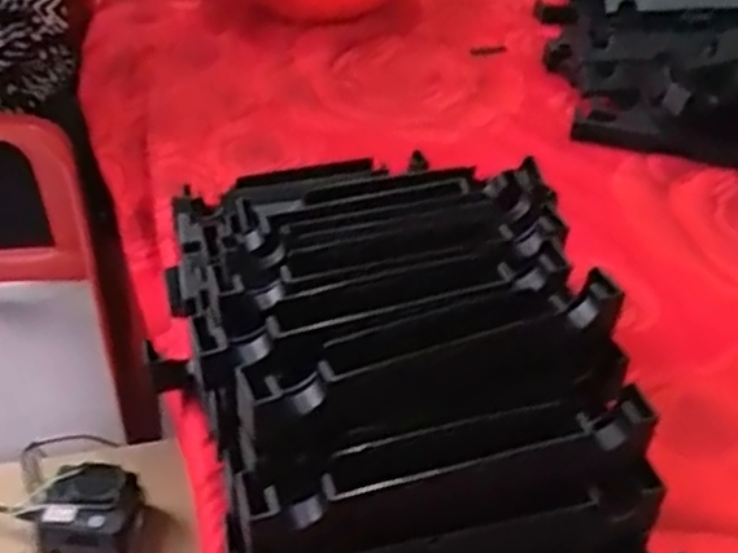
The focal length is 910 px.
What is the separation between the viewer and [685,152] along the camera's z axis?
904 millimetres

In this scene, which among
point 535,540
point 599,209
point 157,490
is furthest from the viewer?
point 157,490

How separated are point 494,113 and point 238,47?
0.306 meters

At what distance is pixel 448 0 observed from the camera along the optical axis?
124.8cm

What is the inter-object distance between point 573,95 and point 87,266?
0.590m

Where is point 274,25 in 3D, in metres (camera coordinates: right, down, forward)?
(-0.112, -0.299, 1.070)

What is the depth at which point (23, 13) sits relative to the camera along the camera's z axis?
92.3cm

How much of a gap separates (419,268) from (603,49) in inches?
24.46

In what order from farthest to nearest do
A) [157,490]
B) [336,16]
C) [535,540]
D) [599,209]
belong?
1. [336,16]
2. [157,490]
3. [599,209]
4. [535,540]

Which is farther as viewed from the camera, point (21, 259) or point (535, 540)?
point (21, 259)

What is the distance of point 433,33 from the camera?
3.711ft

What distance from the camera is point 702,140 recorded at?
89.4 cm

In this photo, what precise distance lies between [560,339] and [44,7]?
72.0 centimetres

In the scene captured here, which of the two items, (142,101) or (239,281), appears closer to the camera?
(239,281)

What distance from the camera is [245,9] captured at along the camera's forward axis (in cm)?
110.4

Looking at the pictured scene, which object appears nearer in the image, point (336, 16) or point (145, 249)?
point (145, 249)

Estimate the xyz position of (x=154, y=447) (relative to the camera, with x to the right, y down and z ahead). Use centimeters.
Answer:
(-22.2, 17.8, 95.9)

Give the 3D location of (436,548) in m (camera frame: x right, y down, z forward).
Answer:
(0.032, 0.128, 0.431)

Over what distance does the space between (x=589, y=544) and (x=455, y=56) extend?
735 millimetres

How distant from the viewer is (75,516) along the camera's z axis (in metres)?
0.848

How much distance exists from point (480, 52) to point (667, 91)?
274 mm

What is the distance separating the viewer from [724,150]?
2.960ft

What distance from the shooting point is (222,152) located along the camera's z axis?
851mm
